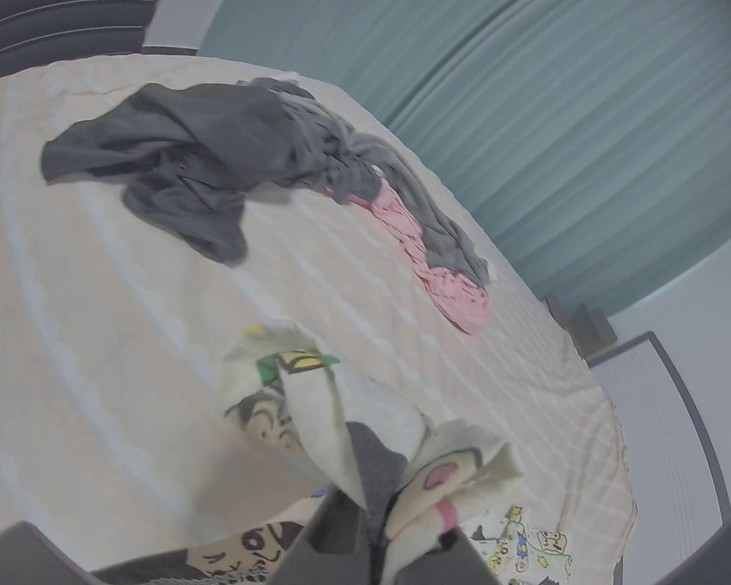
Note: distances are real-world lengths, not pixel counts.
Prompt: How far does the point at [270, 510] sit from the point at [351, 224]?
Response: 0.377 m

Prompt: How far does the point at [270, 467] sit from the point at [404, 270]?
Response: 0.342 m

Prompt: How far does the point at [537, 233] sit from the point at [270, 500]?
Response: 1.537 m

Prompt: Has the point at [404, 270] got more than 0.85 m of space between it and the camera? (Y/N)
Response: N

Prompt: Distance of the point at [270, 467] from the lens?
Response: 0.155 m

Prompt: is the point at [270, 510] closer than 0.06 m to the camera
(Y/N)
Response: N

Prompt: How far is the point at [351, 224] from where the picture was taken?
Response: 0.408 m

